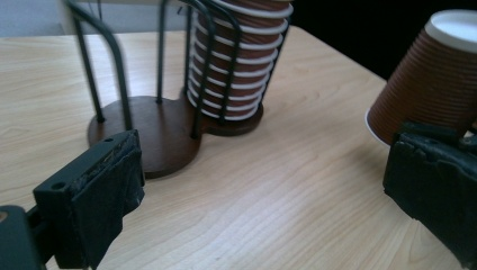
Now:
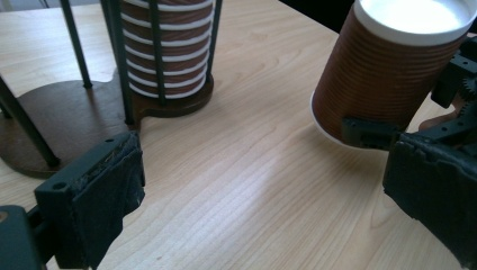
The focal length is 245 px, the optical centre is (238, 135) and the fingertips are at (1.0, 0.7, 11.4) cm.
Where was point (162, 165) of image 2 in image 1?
[219, 178]
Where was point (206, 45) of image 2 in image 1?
[265, 77]
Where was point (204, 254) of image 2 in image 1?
[256, 261]
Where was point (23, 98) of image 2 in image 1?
[108, 108]
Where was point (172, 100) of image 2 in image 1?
[230, 121]
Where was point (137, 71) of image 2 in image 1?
[205, 93]
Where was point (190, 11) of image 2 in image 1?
[262, 50]
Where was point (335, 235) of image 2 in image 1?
[375, 263]
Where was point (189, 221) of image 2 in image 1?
[243, 230]
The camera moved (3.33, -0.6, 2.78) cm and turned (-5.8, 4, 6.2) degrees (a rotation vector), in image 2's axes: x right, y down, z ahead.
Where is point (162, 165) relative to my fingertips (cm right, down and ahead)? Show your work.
In image 1: (219, 178)
Lens distortion: small
With the camera's turn undone = (219, 178) rotated by (5.8, -4, -6.2) degrees = (205, 156)
Disparity in x = 205 - 162 = 43 px
Pixels from centre = 205 - 238 = -33 px
Depth = (focal length × move right - pixels from centre × move ahead) / disparity = (245 × 3.33 - (-33) × 2.78) / 43 = (815.85 - (-91.74)) / 43 = 907.59 / 43 = 21.1 cm
Right of the camera = (x - centre x) × depth / focal length = (162 - 238) × 21.1 / 245 = -6.5 cm
Down from the camera = (y - centre y) × depth / focal length = (165 - 135) × 21.1 / 245 = 2.6 cm
From the fingertips = (right, down, depth) - fingertips = (-6.5, 2.6, 21.1) - (1.0, 0.7, 11.4) = (-7.5, 1.9, 9.7) cm
Between the fingers? no
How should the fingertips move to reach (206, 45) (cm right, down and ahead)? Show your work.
In image 1: (265, 77)
Lens distortion: small
With the camera's turn undone = (265, 77) rotated by (5.8, -4, -6.2) degrees = (240, 49)
Disparity in x = 240 - 206 = 34 px
Pixels from centre = 240 - 238 = 2 px
Depth = (focal length × move right - pixels from centre × move ahead) / disparity = (245 × 3.33 - 2 × 2.78) / 34 = (815.85 - 5.56) / 34 = 810.29 / 34 = 23.8 cm
Right of the camera = (x - centre x) × depth / focal length = (206 - 238) × 23.8 / 245 = -3.1 cm
Down from the camera = (y - centre y) × depth / focal length = (45 - 135) × 23.8 / 245 = -8.7 cm
From the fingertips = (right, down, depth) - fingertips = (-3.1, -8.7, 23.8) - (1.0, 0.7, 11.4) = (-4.1, -9.4, 12.4) cm
Between the fingers? no
